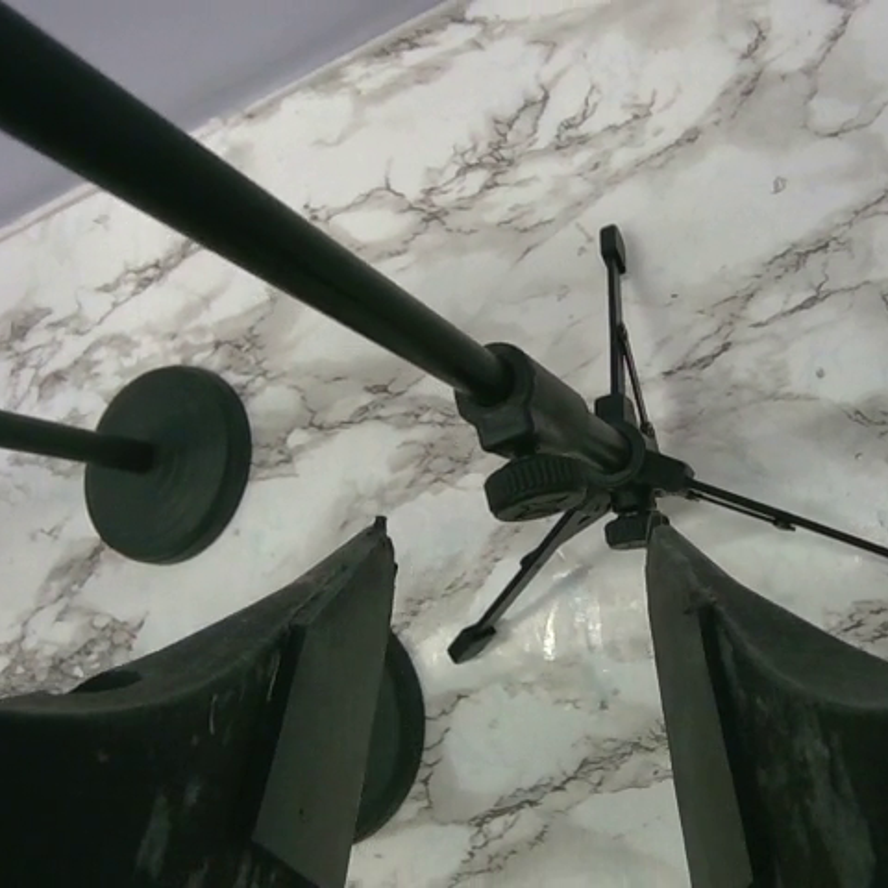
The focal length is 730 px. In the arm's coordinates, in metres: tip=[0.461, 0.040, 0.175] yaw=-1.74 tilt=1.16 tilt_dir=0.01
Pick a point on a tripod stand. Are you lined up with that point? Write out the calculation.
Tripod stand: at (537, 485)
Going straight down, the gripper lands at: (680, 587)
Offset right in the picture ≈ 0.002 m
Offset up in the picture ≈ 0.013 m
Picture right, in the arm's axes = (cos(yaw), sin(yaw)) = (cos(-1.74), sin(-1.74)) = (-0.168, -0.986)
Picture up, in the arm's axes = (-sin(yaw), cos(yaw)) = (0.986, -0.168)
Move = offset right · picture right + offset up · picture up = 0.002 · (-0.168, -0.986) + 0.013 · (0.986, -0.168) = (0.012, -0.004) m
New position = tip + move = (0.461, 0.040) + (0.012, -0.004) = (0.473, 0.036) m
Distance to move = √(0.012² + (-0.004)²) = 0.013 m
Lined up (within 0.02 m)? 0.013 < 0.02, so yes
